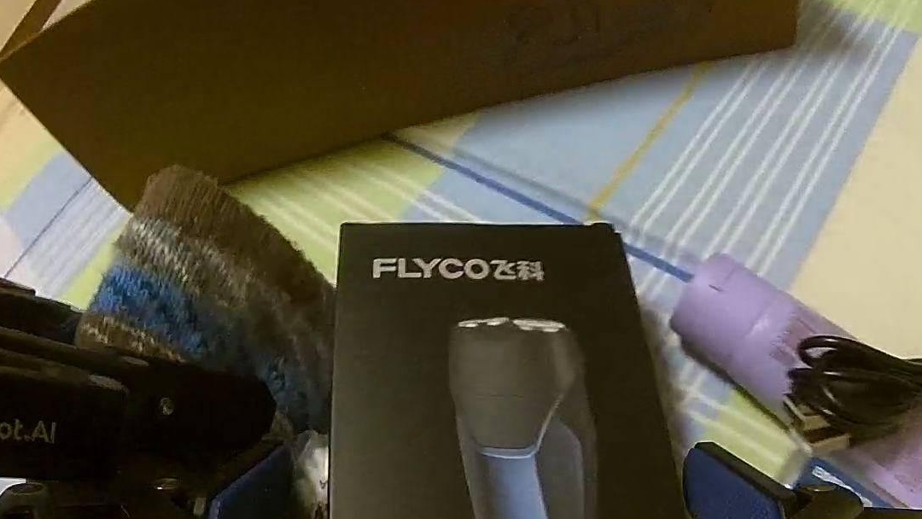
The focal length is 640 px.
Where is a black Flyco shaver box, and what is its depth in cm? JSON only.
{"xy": [506, 481], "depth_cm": 13.2}
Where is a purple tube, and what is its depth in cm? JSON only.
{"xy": [738, 323], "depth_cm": 16.9}
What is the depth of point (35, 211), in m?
0.344
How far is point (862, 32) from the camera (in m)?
0.242
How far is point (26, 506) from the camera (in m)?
0.072
